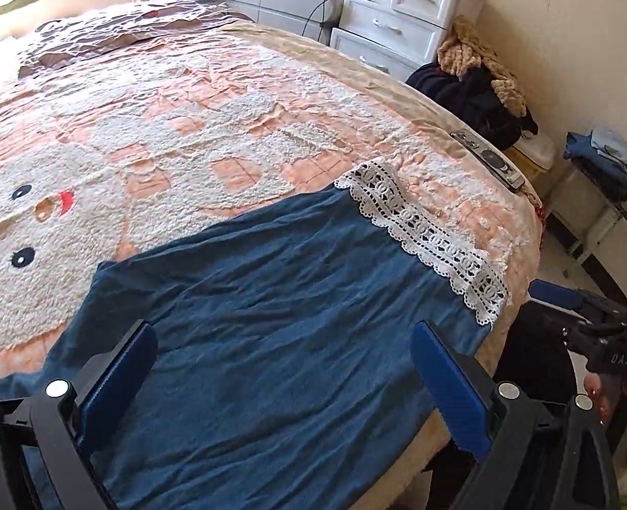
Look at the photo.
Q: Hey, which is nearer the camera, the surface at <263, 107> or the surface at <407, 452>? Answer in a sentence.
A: The surface at <407, 452> is nearer.
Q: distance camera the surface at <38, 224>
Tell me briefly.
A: Approximately 0.222 m.
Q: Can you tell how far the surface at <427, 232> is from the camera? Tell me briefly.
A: 0.292 m.
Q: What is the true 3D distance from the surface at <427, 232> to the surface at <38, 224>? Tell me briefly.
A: Around 0.390 m, point to point.
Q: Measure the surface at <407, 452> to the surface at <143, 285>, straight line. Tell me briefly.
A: Roughly 0.222 m.
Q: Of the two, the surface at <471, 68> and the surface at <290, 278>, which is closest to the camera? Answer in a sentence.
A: I'd say the surface at <290, 278>.
